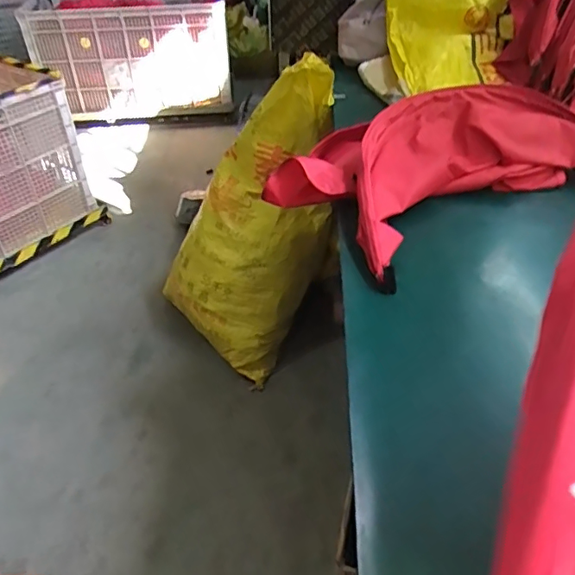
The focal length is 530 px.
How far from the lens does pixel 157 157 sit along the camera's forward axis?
2572 millimetres

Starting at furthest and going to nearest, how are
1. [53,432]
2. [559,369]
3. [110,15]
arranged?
[110,15] > [53,432] > [559,369]

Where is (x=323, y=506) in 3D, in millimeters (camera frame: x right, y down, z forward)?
(87, 531, 1291)

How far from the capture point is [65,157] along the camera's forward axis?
199.3 cm

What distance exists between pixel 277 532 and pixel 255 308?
0.576 metres

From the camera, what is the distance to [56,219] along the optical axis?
6.590ft

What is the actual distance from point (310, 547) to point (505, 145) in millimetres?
967

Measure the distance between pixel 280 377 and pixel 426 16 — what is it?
3.361ft

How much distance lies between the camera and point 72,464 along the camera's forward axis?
1450 millimetres

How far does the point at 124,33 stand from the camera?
2.523 m

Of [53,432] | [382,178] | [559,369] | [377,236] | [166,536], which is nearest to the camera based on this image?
[559,369]

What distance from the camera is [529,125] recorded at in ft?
2.899

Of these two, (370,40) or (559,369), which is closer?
(559,369)

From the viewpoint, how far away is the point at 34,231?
6.381 feet

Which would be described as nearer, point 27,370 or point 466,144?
point 466,144

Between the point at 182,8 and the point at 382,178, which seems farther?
the point at 182,8

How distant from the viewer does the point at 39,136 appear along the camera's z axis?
1883 mm

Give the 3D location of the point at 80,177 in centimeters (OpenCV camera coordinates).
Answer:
(-80.8, -43.0, 207.0)

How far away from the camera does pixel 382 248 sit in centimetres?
72.8

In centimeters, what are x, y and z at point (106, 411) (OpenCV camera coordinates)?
(-51.6, 35.3, 151.6)

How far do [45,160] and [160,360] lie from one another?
35.26 inches

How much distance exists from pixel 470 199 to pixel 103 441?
117.1cm

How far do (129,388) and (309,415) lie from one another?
54.0 centimetres
